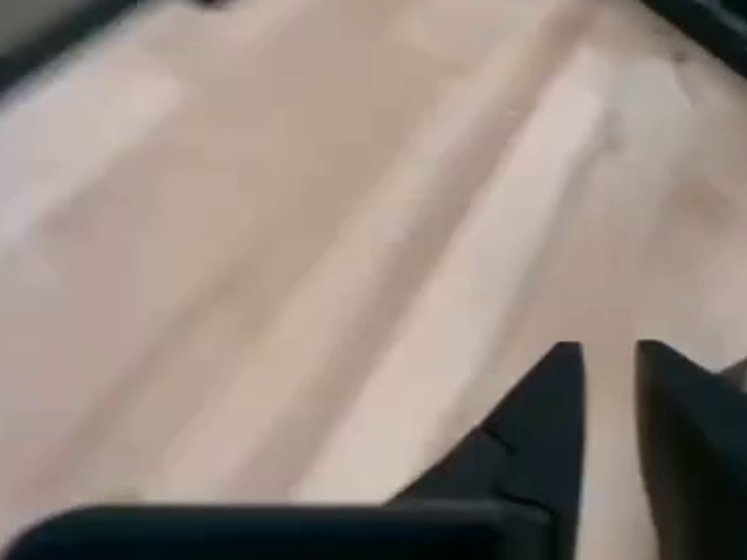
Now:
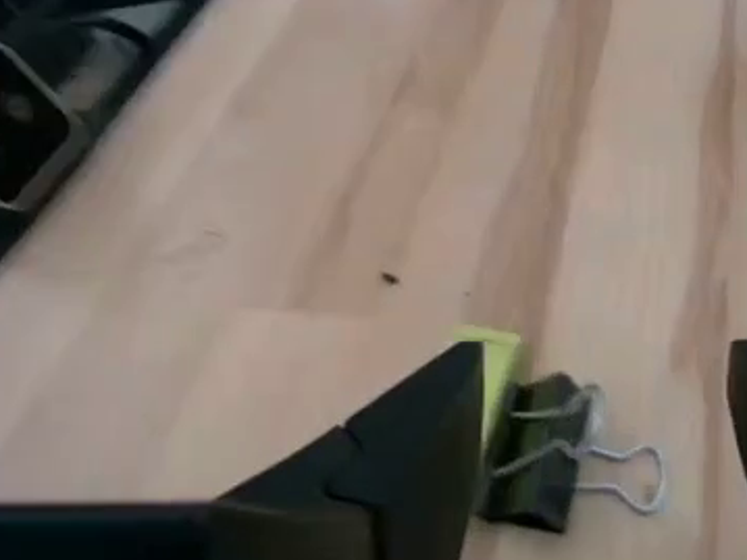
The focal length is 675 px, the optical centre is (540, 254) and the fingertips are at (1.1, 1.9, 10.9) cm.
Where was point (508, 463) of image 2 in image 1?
out of view
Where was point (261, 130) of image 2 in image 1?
[64, 268]
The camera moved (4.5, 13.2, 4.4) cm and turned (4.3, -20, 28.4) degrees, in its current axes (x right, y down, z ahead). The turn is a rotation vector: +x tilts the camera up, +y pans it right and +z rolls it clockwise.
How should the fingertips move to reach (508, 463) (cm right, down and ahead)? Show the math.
Same point in image 1: out of view, so can't triangulate
Depth by eye ≈ 15.4 cm
Right of the camera = (x - centre x) * depth / focal length = (508 - 540) * 15.4 / 675 = -0.7 cm
Down from the camera = (y - centre y) * depth / focal length = (463 - 254) * 15.4 / 675 = 4.8 cm
From the fingertips = (right, down, depth) - fingertips = (-0.7, 4.8, 15.4) - (1.1, 1.9, 10.9) = (-1.8, 2.9, 4.5) cm
Between the fingers? no
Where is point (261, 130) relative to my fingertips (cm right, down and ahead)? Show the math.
Same point in image 1: (64, 268)
Lens distortion: small
Without the rotation = (64, 268) rotated by (-4.3, 20, -28.4) degrees = (409, 454)
Parallax in y = 454 - 130 = 324 px
Pixels from centre = 454 - 254 = 200 px
Depth = (focal length * move down - pixels from centre * move ahead) / parallax = (675 * 13.2 - 200 * 4.4) / 324 = (8910 - 880) / 324 = 8030 / 324 = 24.8 cm
Right of the camera = (x - centre x) * depth / focal length = (261 - 540) * 24.8 / 675 = -10.3 cm
Down from the camera = (y - centre y) * depth / focal length = (130 - 254) * 24.8 / 675 = -4.6 cm
From the fingertips = (right, down, depth) - fingertips = (-10.3, -4.6, 24.8) - (1.1, 1.9, 10.9) = (-11.4, -6.5, 13.9) cm
Between the fingers? no
